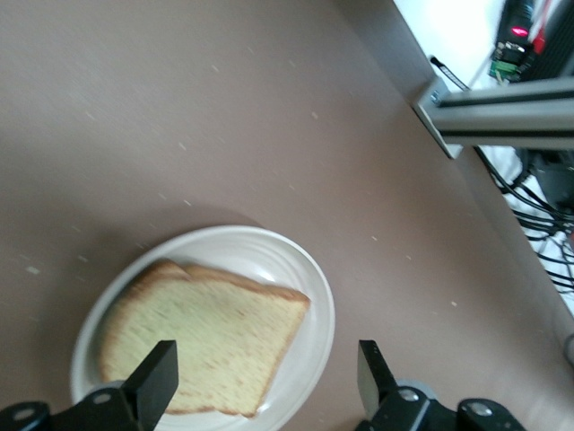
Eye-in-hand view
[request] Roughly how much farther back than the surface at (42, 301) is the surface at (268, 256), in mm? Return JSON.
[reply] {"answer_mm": 61}
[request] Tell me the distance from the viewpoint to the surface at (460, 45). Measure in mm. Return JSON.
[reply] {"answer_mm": 362}
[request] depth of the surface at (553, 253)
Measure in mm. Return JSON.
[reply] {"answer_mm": 557}
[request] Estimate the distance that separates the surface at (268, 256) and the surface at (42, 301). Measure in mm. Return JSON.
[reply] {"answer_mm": 156}
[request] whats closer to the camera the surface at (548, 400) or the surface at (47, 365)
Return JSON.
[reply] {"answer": "surface at (47, 365)"}
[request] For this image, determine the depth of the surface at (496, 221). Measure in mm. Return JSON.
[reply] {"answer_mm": 453}
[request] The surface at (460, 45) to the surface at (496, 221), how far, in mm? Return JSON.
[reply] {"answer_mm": 226}
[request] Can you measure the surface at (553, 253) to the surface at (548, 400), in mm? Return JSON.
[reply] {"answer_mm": 328}
